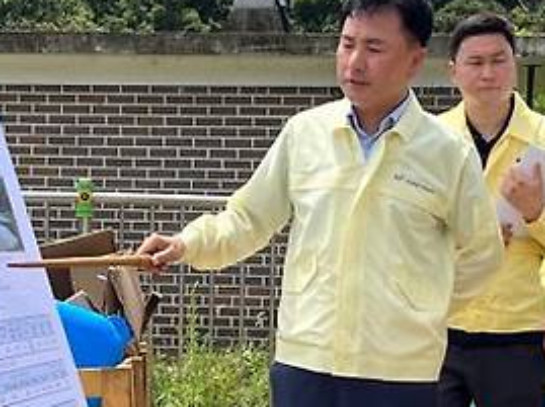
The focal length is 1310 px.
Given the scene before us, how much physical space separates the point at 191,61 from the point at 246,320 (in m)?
2.15

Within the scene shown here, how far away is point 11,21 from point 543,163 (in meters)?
38.5

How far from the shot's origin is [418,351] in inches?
132

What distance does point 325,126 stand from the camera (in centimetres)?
355

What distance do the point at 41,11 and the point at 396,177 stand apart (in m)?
40.0

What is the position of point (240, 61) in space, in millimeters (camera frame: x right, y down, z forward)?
(-214, -916, 8589)

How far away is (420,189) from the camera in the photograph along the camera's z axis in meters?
3.43

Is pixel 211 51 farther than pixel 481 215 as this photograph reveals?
Yes

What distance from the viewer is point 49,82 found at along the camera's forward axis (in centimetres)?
873

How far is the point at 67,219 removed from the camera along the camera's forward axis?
7.13 meters

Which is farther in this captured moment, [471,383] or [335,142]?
[471,383]

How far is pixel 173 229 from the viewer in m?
7.23

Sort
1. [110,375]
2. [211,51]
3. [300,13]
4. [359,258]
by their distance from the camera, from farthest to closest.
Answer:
1. [300,13]
2. [211,51]
3. [110,375]
4. [359,258]

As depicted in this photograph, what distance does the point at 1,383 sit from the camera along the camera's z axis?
111 inches

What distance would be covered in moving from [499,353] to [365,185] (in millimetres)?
1244

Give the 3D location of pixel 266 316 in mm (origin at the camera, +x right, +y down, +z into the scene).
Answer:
(-32, 612, 7052)

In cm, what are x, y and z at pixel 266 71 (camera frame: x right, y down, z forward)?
(-4, -86, 871)

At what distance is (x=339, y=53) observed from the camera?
3605 millimetres

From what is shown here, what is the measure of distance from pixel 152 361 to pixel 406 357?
128 inches

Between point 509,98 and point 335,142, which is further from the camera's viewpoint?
point 509,98

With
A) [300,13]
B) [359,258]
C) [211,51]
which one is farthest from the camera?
[300,13]

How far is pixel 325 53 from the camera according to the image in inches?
334

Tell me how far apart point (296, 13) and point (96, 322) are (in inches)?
1453
